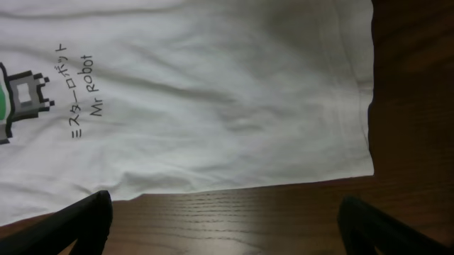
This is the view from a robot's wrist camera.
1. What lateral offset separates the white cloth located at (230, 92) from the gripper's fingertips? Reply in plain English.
Centering the tool tip on the white cloth calls for a sideways translation of 0.005 metres right.
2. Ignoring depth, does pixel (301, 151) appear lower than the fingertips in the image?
No.
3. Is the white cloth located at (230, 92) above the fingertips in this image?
Yes.
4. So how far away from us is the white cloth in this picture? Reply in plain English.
From the lens, the white cloth is about 0.244 metres away.
